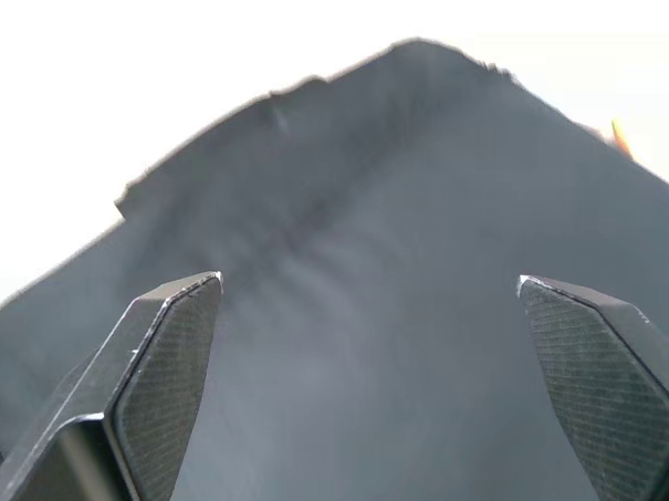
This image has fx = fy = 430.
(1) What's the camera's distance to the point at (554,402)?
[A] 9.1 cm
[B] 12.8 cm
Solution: [A] 9.1 cm
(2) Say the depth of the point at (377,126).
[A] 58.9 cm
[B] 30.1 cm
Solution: [B] 30.1 cm
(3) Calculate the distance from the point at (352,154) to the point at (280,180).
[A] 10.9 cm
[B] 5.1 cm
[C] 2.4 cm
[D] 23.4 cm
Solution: [B] 5.1 cm
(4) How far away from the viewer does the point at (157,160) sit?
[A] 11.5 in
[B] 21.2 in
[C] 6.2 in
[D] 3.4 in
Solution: [A] 11.5 in
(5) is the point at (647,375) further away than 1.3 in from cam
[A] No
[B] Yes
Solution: [B] Yes
